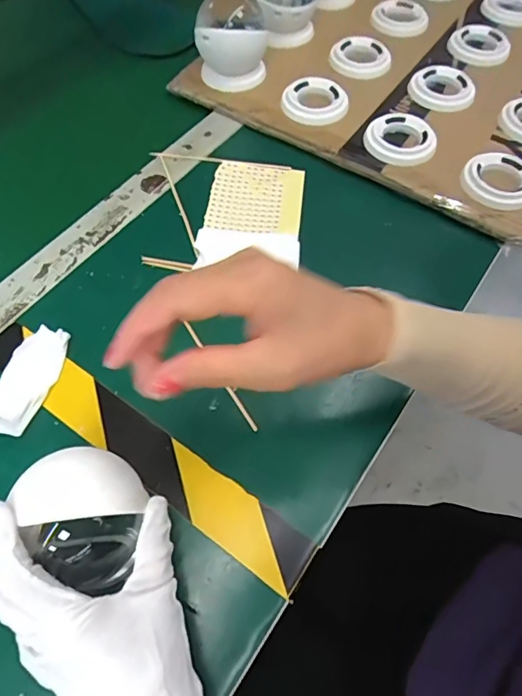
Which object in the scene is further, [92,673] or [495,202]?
[495,202]

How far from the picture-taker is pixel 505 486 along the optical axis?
1140 mm

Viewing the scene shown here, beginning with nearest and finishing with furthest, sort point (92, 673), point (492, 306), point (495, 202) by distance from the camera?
point (92, 673)
point (495, 202)
point (492, 306)

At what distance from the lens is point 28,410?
0.347 meters

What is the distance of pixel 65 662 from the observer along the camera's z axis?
238 millimetres

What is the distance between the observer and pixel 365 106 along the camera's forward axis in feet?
2.177

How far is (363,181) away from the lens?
1.624 ft

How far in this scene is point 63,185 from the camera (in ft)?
3.036

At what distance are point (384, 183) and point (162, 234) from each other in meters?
0.230

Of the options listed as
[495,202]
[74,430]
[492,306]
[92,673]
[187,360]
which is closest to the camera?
[187,360]

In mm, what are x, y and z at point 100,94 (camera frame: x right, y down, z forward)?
(-249, -392, 739)

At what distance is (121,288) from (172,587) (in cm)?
24.9

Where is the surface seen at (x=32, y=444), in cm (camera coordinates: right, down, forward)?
(-16.5, 7.0, 34.5)

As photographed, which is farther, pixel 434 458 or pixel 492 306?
pixel 492 306

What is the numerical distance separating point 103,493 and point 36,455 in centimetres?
10.5

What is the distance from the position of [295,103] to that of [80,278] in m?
0.306

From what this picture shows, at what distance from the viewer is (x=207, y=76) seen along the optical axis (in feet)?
1.838

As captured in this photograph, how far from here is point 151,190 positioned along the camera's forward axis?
48.0cm

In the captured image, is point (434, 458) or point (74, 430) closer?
point (74, 430)

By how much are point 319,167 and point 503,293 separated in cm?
128.4

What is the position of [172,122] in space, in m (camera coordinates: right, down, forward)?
(-0.133, -0.338, 0.718)

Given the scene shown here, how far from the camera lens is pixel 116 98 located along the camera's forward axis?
0.733 metres

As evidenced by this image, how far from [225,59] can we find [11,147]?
54.2cm
